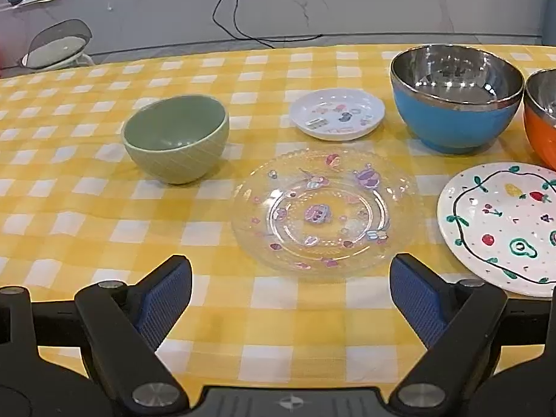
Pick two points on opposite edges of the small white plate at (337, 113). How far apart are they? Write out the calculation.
Real size ~ 9.6 cm
Edge pixels: (289, 112), (384, 117)
Size in the image = sqrt((384 - 289)**2 + (117 - 112)**2) = 95 px
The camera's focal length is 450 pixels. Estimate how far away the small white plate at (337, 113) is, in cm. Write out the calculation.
Depth = focal length * real size / size in the image = 450 * 9.6 / 95 = 45.5 cm
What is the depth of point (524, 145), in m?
0.397
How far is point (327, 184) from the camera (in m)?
0.374
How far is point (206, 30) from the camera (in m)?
1.745
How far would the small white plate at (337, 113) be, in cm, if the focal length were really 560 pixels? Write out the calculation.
Depth = focal length * real size / size in the image = 560 * 9.6 / 95 = 56.6 cm
